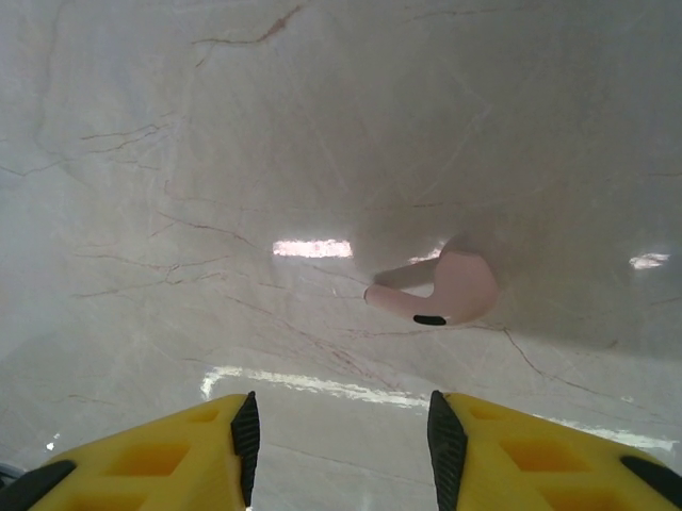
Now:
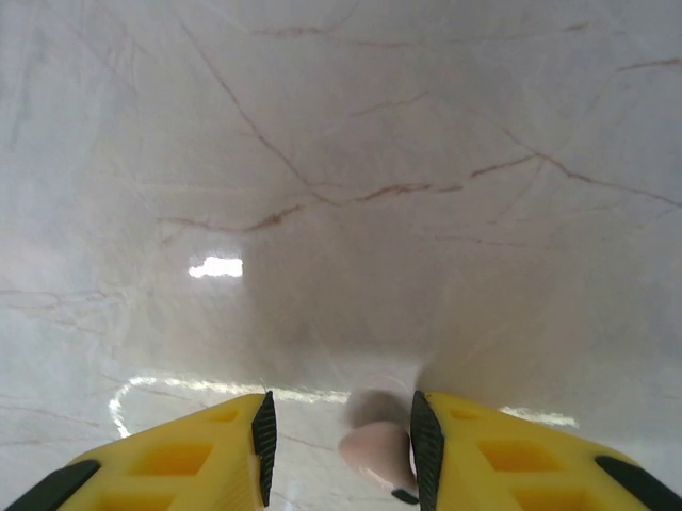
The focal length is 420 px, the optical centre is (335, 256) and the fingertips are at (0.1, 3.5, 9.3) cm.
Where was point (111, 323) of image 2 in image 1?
[163, 156]
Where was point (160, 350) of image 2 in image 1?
[200, 180]
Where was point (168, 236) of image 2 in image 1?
[201, 59]
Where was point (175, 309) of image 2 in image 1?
[210, 133]
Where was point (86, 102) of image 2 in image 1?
out of view
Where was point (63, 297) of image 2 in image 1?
[128, 136]
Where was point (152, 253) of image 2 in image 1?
[190, 79]
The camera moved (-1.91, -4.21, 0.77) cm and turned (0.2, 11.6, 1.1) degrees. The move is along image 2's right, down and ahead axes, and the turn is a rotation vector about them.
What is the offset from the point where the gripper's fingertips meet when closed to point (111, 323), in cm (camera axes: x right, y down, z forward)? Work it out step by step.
In image 1: (163, 156)
Lens distortion: small
With the camera's turn undone = (163, 156) rotated by (-0.2, -11.6, -1.1) degrees = (51, 151)
Disparity in y = 151 - 323 = -172 px
Pixels from centre = 151 - 256 = -105 px
Depth = (focal length * move down - pixels from centre * move ahead) / disparity = (420 * (-4.21) - (-105) * 0.77) / (-172) = (-1768.2 - (-80.85)) / (-172) = -1687.35 / (-172) = 9.8 cm
Right of the camera = (x - centre x) * depth / focal length = (111 - 335) * 9.8 / 420 = -5.2 cm
Down from the camera = (y - centre y) * depth / focal length = (323 - 256) * 9.8 / 420 = 1.6 cm
Offset = (right, down, depth) - fingertips = (-5.2, 1.6, 9.8) - (0.1, 3.5, 9.3) = (-5.3, -1.9, 0.5) cm
Between the fingers? no
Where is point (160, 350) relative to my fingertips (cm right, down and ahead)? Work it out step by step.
In image 1: (200, 180)
Lens distortion: small
With the camera's turn undone = (200, 180) rotated by (-0.2, -11.6, -1.1) degrees = (97, 178)
Disparity in y = 178 - 350 = -172 px
Pixels from centre = 178 - 256 = -78 px
Depth = (focal length * move down - pixels from centre * move ahead) / disparity = (420 * (-4.21) - (-78) * 0.77) / (-172) = (-1768.2 - (-60.06)) / (-172) = -1708.14 / (-172) = 9.9 cm
Right of the camera = (x - centre x) * depth / focal length = (160 - 335) * 9.9 / 420 = -4.1 cm
Down from the camera = (y - centre y) * depth / focal length = (350 - 256) * 9.9 / 420 = 2.2 cm
Offset = (right, down, depth) - fingertips = (-4.1, 2.2, 9.9) - (0.1, 3.5, 9.3) = (-4.2, -1.3, 0.6) cm
Between the fingers? maybe
